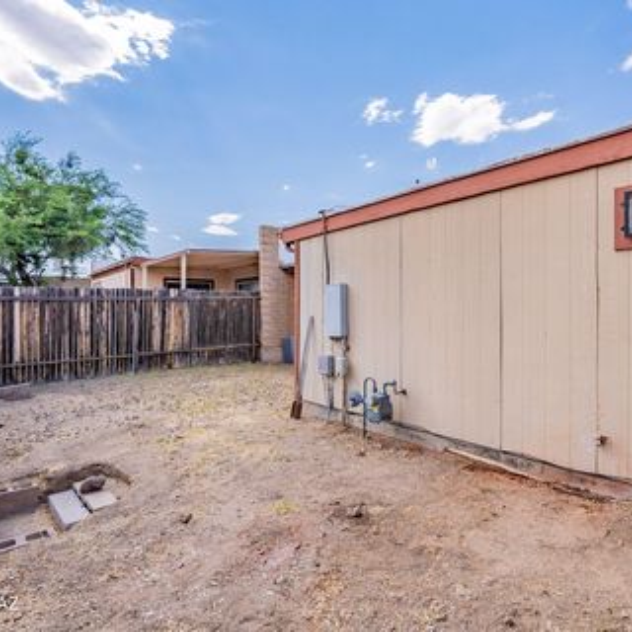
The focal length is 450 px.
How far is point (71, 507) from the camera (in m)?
3.124
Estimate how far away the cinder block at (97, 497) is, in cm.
327.3
